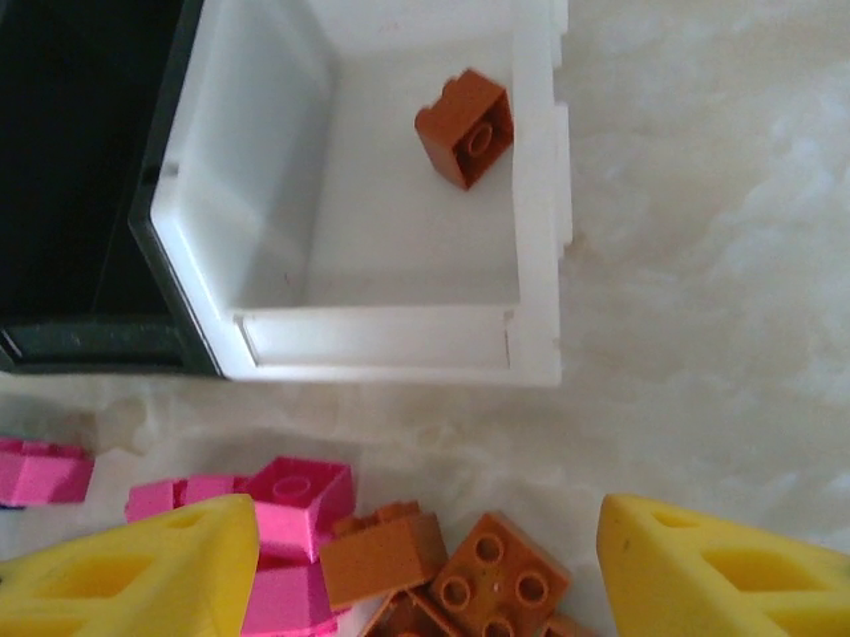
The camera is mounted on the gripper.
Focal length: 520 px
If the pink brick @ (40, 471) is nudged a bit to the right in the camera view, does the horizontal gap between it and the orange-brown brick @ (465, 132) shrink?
yes
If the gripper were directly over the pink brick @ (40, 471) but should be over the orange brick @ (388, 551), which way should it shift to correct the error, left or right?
right
